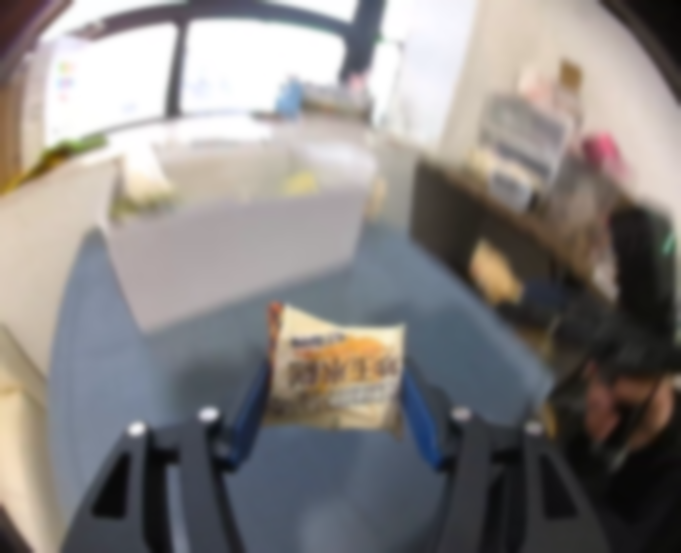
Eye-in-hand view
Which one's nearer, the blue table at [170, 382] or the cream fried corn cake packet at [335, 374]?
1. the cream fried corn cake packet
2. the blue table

1

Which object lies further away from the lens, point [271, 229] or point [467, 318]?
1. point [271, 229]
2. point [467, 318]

2

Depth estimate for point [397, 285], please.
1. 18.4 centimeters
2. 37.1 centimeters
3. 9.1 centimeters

2

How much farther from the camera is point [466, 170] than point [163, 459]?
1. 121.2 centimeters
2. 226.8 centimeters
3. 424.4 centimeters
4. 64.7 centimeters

4

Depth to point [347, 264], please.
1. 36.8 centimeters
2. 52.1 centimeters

1

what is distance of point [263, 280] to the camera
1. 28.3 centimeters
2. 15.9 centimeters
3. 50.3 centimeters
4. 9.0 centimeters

1

